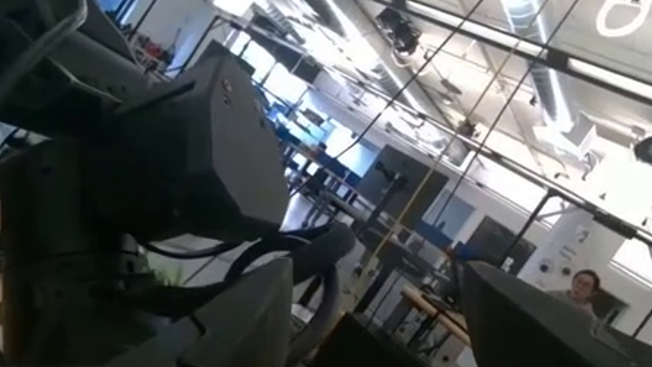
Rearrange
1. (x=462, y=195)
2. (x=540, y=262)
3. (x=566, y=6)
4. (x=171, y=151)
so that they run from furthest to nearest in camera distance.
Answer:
(x=462, y=195) → (x=540, y=262) → (x=566, y=6) → (x=171, y=151)

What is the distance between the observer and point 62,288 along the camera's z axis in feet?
0.639

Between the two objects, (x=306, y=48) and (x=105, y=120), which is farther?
(x=306, y=48)

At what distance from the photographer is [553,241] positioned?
3.713m

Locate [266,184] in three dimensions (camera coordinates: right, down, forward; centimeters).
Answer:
(-2.5, 0.1, 20.3)

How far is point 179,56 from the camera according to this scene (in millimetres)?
4904

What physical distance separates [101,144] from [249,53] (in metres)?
5.063

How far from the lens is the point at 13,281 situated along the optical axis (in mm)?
200

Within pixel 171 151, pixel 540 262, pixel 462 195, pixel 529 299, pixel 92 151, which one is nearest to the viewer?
pixel 529 299

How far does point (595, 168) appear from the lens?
14.142ft

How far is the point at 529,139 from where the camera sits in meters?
4.796

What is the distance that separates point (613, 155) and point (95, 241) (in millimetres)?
4886

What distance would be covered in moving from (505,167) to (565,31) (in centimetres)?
165.1

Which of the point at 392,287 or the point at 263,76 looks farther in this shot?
the point at 263,76

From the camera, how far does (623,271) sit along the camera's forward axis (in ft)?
12.032

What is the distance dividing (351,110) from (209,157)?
196.41 inches

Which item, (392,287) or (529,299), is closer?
(529,299)

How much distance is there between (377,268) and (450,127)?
2427mm

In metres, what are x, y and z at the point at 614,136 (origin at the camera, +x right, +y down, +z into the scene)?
(2.532, -0.410, 4.047)

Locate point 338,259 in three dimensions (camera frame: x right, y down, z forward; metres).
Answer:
(0.005, 0.027, 0.169)

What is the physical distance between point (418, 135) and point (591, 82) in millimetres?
2637

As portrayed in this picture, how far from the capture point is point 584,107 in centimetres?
402.5

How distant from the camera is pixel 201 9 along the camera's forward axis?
16.144 feet
